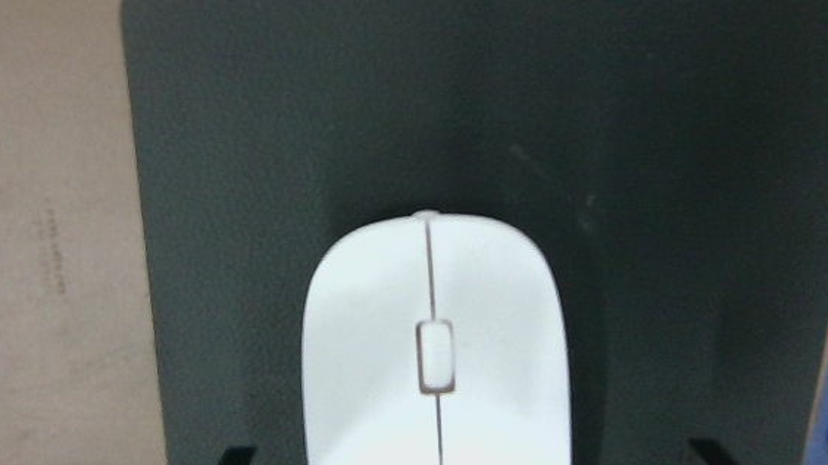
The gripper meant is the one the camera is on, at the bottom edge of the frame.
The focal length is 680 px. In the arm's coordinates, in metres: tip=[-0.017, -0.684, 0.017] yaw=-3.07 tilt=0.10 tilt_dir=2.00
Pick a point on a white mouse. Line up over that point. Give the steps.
White mouse: at (437, 384)
Spot straight below the gripper: (466, 458)
Offset right in the picture ≈ -0.007 m
Offset up in the picture ≈ 0.024 m
Picture right, in the arm's axes = (cos(yaw), sin(yaw)) = (cos(-3.07), sin(-3.07)) = (-0.997, -0.072)
Picture up, in the arm's axes = (-sin(yaw), cos(yaw)) = (0.072, -0.997)
Move = offset right × picture right + offset up × picture up = -0.007 × (-0.997, -0.072) + 0.024 × (0.072, -0.997) = (0.009, -0.023) m
Goal = tip + move = (-0.017, -0.684) + (0.009, -0.023) = (-0.008, -0.707) m
Length of the move = √(0.009² + (-0.023)²) = 0.025 m
Lined up before moving (within 0.02 m)? 0.025 ≥ 0.02, so no
